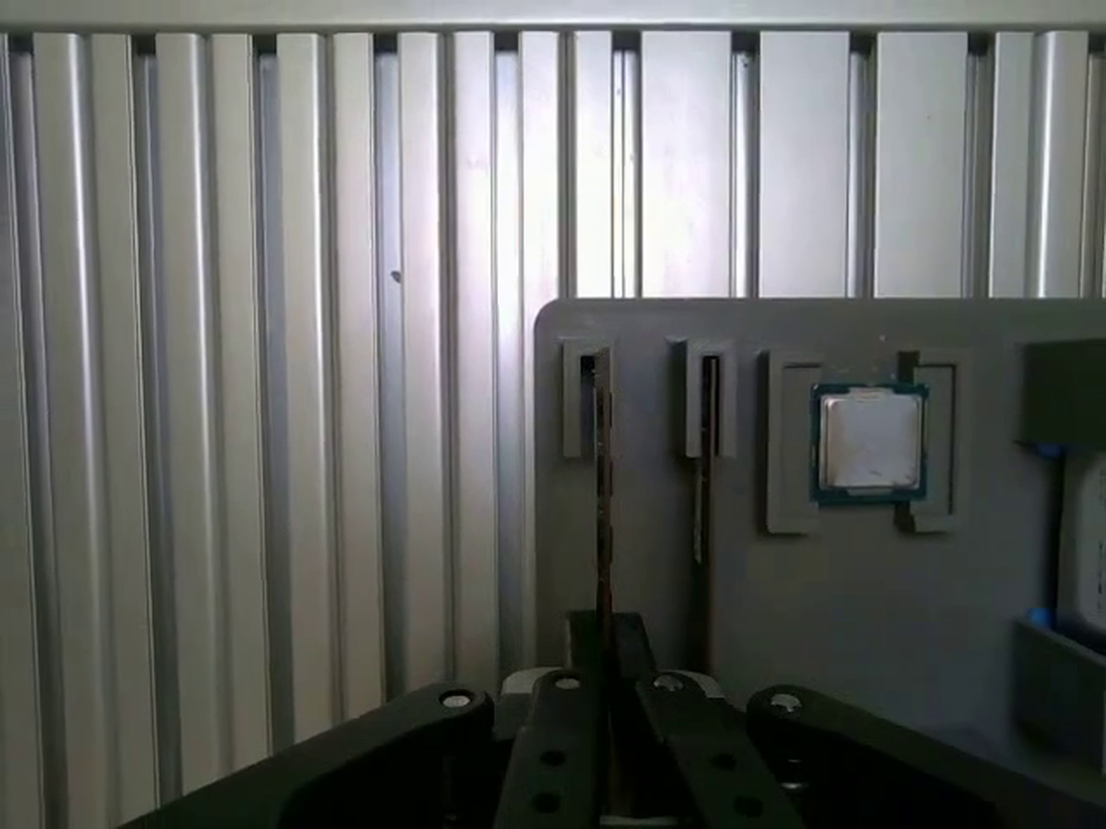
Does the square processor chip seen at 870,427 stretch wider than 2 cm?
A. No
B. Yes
B. Yes
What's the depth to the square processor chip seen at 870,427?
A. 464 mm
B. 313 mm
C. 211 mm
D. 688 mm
C. 211 mm
